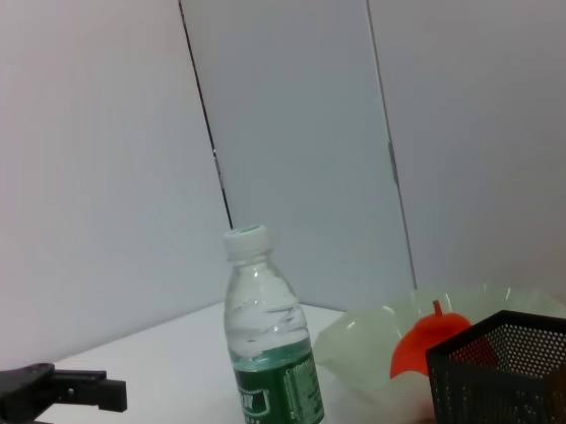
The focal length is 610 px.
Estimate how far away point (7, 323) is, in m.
0.815
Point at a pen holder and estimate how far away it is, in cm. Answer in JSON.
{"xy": [526, 386], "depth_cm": 28.3}
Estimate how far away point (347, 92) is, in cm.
67.7
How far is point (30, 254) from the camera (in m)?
0.823
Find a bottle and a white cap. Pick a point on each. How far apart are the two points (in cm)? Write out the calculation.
Bottle: at (265, 322), depth ≈ 42.8 cm
White cap: at (247, 243), depth ≈ 42.4 cm
Offset in the image plane ≈ 5.7 cm
Depth offset = 42.8 − 42.4 = 0.4 cm
Straight-line distance = √(offset in the image plane² + depth offset²) = √(5.7² + 0.4²) = 5.7 cm
